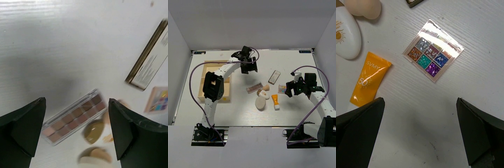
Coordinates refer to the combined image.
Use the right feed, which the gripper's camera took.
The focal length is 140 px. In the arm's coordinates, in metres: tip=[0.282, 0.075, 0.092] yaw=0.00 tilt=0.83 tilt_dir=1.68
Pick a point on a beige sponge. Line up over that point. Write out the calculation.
Beige sponge: pixel (363, 7)
Going straight down, the gripper lands at: (427, 92)
Error right in the picture: about -0.093 m
Error up in the picture: about 0.126 m
Picture right, in the arm's axes = (cos(yaw), sin(yaw)) = (cos(0.00), sin(0.00)) = (1.000, 0.000)
Picture up, in the arm's axes = (-sin(yaw), cos(yaw)) = (0.000, 1.000)
Move = error right * picture right + error up * picture up = -0.093 * (1.000, 0.000) + 0.126 * (0.000, 1.000) = (-0.093, 0.126) m
New position = tip + move = (0.282, 0.075) + (-0.093, 0.126) = (0.189, 0.201) m
Length of the move = sqrt((-0.093)^2 + 0.126^2) = 0.157 m
Lined up before the move (within 0.02 m)? 0.157 >= 0.02, so no
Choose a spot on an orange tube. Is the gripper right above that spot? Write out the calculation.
Orange tube: pixel (370, 78)
Going straight down, the gripper lands at: (427, 92)
Error right in the picture: about -0.091 m
Error up in the picture: about 0.023 m
Picture right, in the arm's axes = (cos(yaw), sin(yaw)) = (cos(0.00), sin(0.00)) = (1.000, 0.000)
Picture up, in the arm's axes = (-sin(yaw), cos(yaw)) = (0.000, 1.000)
Move = error right * picture right + error up * picture up = -0.091 * (1.000, 0.000) + 0.023 * (0.000, 1.000) = (-0.091, 0.023) m
New position = tip + move = (0.282, 0.075) + (-0.091, 0.023) = (0.191, 0.098) m
Length of the move = sqrt((-0.091)^2 + 0.023^2) = 0.094 m
Lined up (within 0.02 m)? 0.094 >= 0.02, so no
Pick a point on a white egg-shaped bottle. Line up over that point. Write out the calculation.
White egg-shaped bottle: pixel (337, 29)
Going straight down, the gripper lands at: (427, 92)
Error right in the picture: about -0.141 m
Error up in the picture: about 0.099 m
Picture right, in the arm's axes = (cos(yaw), sin(yaw)) = (cos(0.00), sin(0.00)) = (1.000, 0.000)
Picture up, in the arm's axes = (-sin(yaw), cos(yaw)) = (0.000, 1.000)
Move = error right * picture right + error up * picture up = -0.141 * (1.000, 0.000) + 0.099 * (0.000, 1.000) = (-0.141, 0.099) m
New position = tip + move = (0.282, 0.075) + (-0.141, 0.099) = (0.141, 0.174) m
Length of the move = sqrt((-0.141)^2 + 0.099^2) = 0.172 m
Lined up before the move (within 0.02 m)? 0.172 >= 0.02, so no
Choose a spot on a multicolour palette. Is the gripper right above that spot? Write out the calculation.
Multicolour palette: pixel (433, 50)
Going straight down, the gripper lands at: (427, 92)
Error right in the picture: about 0.009 m
Error up in the picture: about 0.070 m
Picture right, in the arm's axes = (cos(yaw), sin(yaw)) = (cos(0.00), sin(0.00)) = (1.000, 0.000)
Picture up, in the arm's axes = (-sin(yaw), cos(yaw)) = (0.000, 1.000)
Move = error right * picture right + error up * picture up = 0.009 * (1.000, 0.000) + 0.070 * (0.000, 1.000) = (0.009, 0.070) m
New position = tip + move = (0.282, 0.075) + (0.009, 0.070) = (0.291, 0.145) m
Length of the move = sqrt(0.009^2 + 0.070^2) = 0.071 m
Lined up (within 0.02 m)? 0.071 >= 0.02, so no
